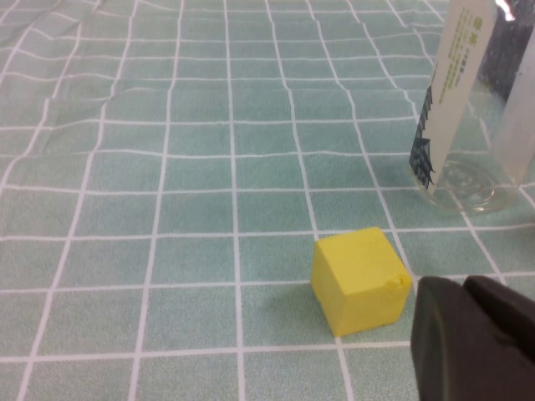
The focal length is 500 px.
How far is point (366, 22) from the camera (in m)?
0.543
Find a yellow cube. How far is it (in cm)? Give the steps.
Pixel: (359, 280)
Edge pixels: (349, 232), (373, 329)
Apparent size = sqrt((373 - 349)^2 + (329 - 232)^2) = 100 px
True size ≈ 4.9 cm
Distance from the camera = focal length * true size / apparent size = 500 * 4.9 / 100 = 24.5 cm
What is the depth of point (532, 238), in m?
0.302
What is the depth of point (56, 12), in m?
0.523
